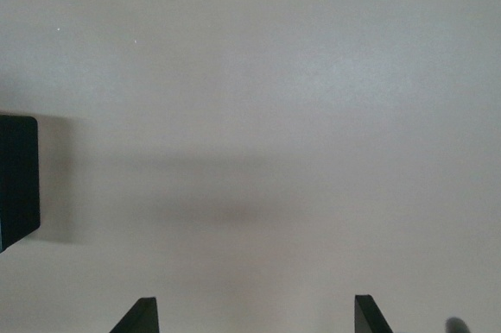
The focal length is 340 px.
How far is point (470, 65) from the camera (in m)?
0.57
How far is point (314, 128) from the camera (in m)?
0.60
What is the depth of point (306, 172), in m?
0.62
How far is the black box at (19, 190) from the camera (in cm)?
60.8
